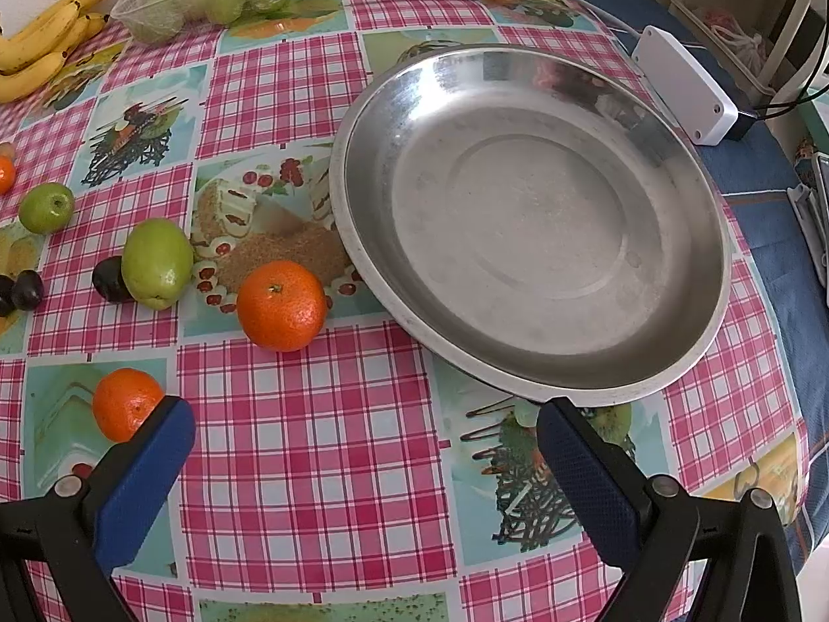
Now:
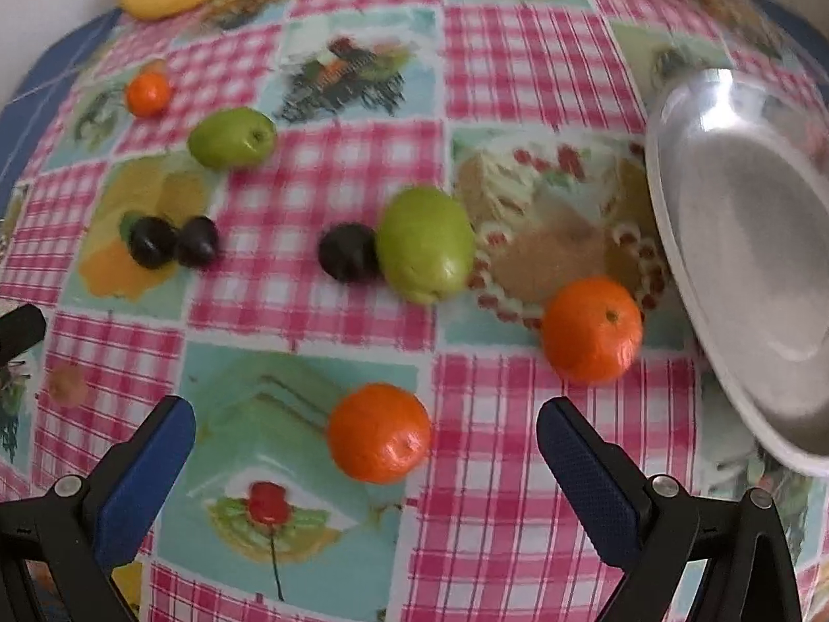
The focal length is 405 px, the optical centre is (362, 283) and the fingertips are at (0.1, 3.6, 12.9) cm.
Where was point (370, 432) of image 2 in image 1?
[112, 402]
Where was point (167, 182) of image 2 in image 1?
[13, 248]
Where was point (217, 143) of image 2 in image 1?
[34, 214]
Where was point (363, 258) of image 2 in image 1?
[118, 281]
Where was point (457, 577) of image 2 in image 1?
[219, 530]
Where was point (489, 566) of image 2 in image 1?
[241, 518]
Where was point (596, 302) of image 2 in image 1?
[264, 279]
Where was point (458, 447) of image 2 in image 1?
[199, 416]
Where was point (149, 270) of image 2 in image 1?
[3, 318]
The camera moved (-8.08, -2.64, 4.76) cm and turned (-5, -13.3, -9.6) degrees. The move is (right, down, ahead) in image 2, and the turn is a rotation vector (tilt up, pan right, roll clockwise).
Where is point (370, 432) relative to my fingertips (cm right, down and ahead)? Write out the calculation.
In image 1: (112, 402)
Lens distortion: too large to triangulate
Estimated depth ≈ 12.6 cm
Right of the camera ≈ 0.2 cm
Down from the camera ≈ 4.8 cm
Offset = (right, down, depth) − fingertips = (0.2, 4.8, 12.6) − (0.1, 3.6, 12.9) = (0.1, 1.2, -0.3) cm
Between the fingers? maybe
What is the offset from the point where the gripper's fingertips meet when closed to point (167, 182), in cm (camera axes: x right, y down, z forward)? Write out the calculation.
In image 1: (13, 248)
Lens distortion: too large to triangulate
Estimated depth ≈ 23.2 cm
Right of the camera ≈ -12.5 cm
Down from the camera ≈ -6.5 cm
Offset = (right, down, depth) − fingertips = (-12.5, -6.5, 23.2) − (0.1, 3.6, 12.9) = (-12.6, -10.1, 10.3) cm
Between the fingers? no
